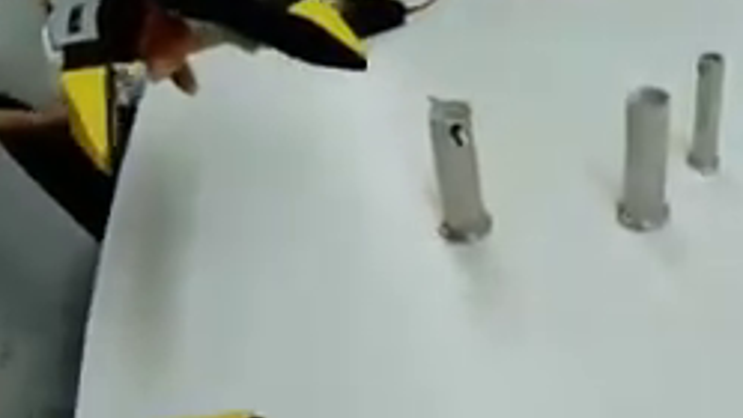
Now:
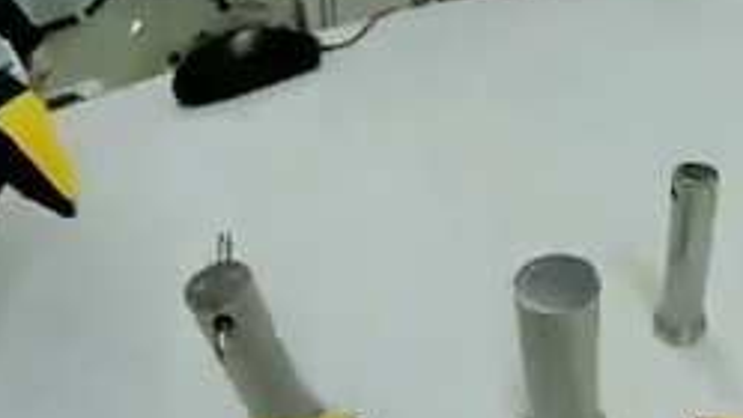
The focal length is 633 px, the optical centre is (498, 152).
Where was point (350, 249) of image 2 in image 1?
[475, 133]
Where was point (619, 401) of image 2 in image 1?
[674, 201]
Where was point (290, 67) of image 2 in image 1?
[382, 23]
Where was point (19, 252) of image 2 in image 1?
[179, 160]
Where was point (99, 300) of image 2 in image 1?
[278, 179]
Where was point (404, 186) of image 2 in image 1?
[502, 97]
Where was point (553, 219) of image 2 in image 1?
[613, 112]
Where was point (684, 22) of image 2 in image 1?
out of view
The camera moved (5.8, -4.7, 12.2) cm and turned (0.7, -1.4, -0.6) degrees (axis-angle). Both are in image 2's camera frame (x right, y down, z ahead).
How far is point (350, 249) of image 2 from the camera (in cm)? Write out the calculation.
Match in image 1: (475, 133)
Lens distortion: small
Without the rotation = (475, 133) rotated by (-0.7, 1.4, 0.6) degrees = (491, 141)
Disparity in x = 491 − 350 = 141 px
Pixels from centre = 491 − 498 = -7 px
Depth = (focal length × move right − pixels from centre × move ahead) / disparity = (633 × 5.8 − (-7) × 12.2) / 141 = (3671.4 − (-85.4)) / 141 = 3756.8 / 141 = 26.6 cm
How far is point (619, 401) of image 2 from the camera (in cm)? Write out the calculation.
Match in image 1: (674, 201)
Lens distortion: too large to triangulate
Estimated depth ≈ 18.1 cm
